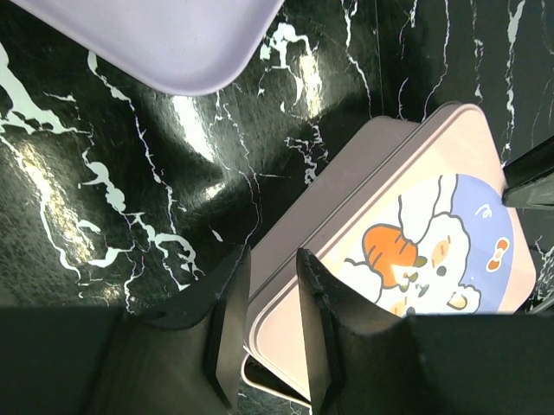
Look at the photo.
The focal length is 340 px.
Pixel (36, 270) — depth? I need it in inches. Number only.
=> 6.7
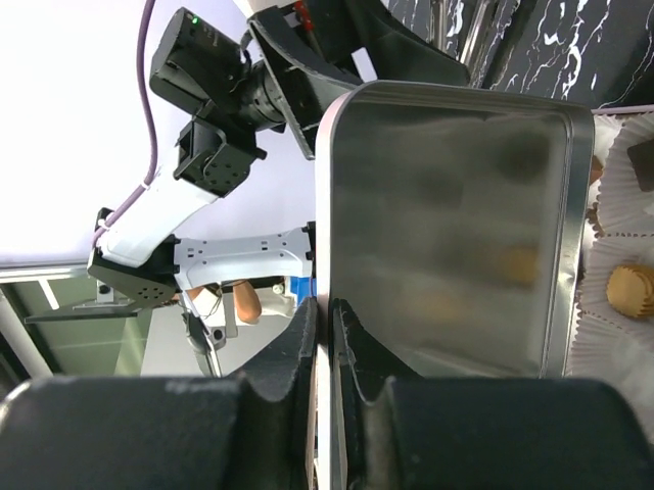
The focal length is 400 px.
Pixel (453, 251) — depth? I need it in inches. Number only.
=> 7.1
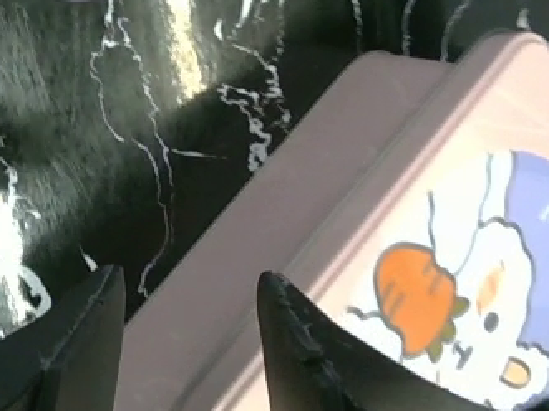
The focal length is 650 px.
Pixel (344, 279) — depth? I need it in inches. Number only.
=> 7.1
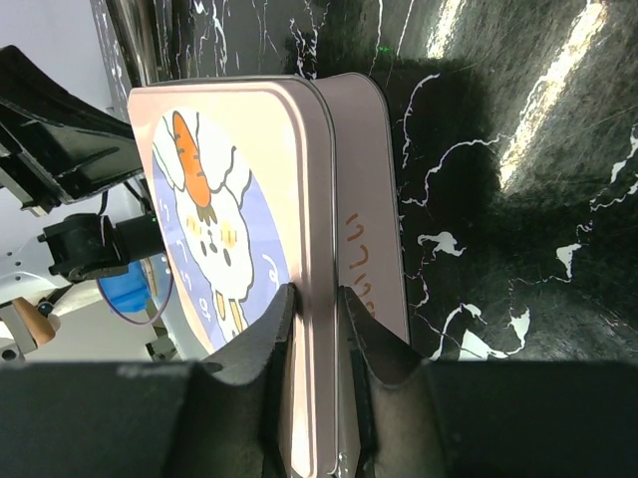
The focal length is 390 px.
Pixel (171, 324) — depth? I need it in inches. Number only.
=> 35.6
